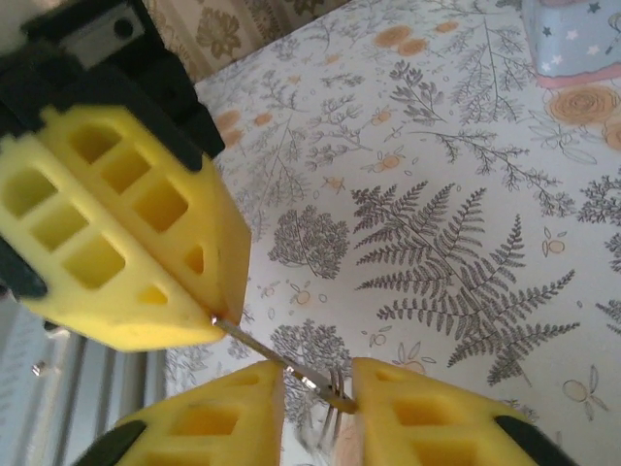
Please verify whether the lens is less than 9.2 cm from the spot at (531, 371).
No.
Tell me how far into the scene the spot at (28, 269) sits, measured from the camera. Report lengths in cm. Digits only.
8.1
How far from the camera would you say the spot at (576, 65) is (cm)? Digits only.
24.9
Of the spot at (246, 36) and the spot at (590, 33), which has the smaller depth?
spot at (590, 33)
